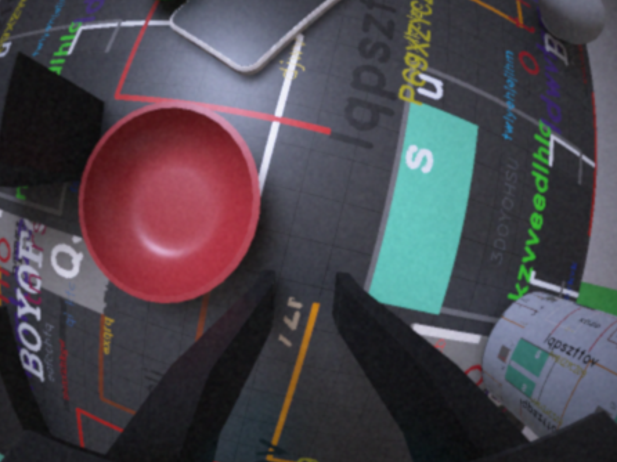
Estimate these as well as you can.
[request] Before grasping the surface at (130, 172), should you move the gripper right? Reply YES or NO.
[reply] NO
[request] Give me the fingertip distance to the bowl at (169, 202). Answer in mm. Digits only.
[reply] 80
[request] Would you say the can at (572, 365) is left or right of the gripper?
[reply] right
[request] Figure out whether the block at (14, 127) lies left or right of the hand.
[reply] left
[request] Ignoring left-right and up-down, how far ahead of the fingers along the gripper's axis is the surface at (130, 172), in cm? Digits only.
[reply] 1
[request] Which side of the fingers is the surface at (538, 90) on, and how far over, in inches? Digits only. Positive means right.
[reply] 6
